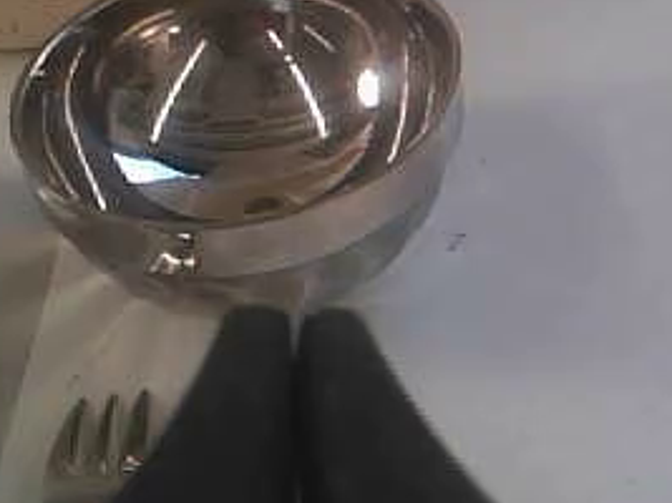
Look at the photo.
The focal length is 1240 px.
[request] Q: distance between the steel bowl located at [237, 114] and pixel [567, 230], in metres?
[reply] 0.104
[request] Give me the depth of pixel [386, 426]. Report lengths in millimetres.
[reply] 95
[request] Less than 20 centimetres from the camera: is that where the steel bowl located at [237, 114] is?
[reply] Nope.
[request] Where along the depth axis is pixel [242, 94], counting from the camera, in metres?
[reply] 0.370
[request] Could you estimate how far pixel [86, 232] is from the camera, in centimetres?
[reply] 31.5
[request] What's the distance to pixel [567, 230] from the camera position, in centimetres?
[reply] 37.6
